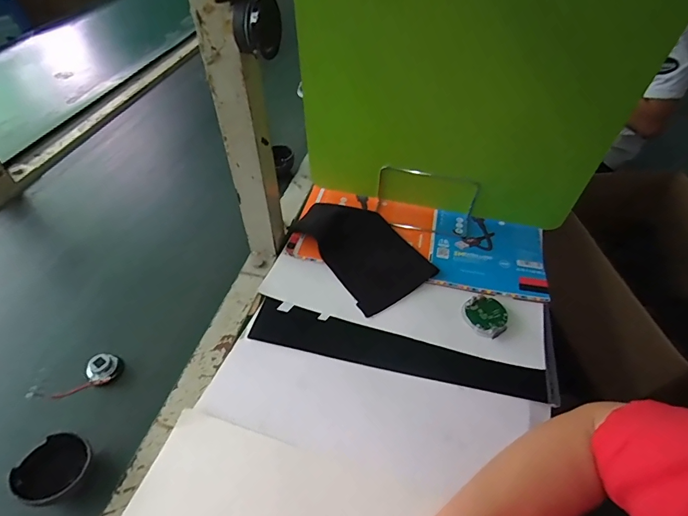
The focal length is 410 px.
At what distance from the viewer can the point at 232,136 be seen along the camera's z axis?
462 millimetres

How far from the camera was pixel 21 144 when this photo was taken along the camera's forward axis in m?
0.813

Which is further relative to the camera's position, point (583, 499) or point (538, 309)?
point (538, 309)

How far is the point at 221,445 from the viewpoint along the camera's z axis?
422 millimetres

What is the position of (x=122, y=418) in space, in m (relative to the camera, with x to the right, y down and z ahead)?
(-0.235, 0.171, 0.452)

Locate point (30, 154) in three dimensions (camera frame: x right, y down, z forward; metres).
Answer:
(-0.549, -0.181, 0.755)

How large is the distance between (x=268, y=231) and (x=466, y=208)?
0.308 m

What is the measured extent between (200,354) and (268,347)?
3.21 inches

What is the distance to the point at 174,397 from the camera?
46.0 cm

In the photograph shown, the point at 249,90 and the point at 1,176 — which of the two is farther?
the point at 1,176

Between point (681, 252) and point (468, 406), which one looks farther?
point (681, 252)

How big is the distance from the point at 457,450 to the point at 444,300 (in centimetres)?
18.7

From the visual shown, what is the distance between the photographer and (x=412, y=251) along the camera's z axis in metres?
0.590

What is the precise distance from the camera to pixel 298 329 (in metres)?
0.506

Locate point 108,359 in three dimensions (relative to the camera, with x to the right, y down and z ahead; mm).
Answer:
(-266, 115, 482)

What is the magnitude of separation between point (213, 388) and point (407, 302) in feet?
0.824

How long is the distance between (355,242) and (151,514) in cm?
38.8

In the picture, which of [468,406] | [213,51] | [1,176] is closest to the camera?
[213,51]

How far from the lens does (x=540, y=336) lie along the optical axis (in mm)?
503

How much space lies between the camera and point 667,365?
70.2 centimetres

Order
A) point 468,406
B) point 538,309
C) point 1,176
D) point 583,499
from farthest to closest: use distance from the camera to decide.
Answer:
point 1,176 > point 538,309 > point 468,406 > point 583,499

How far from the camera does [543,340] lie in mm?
499

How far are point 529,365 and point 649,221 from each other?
2.766ft
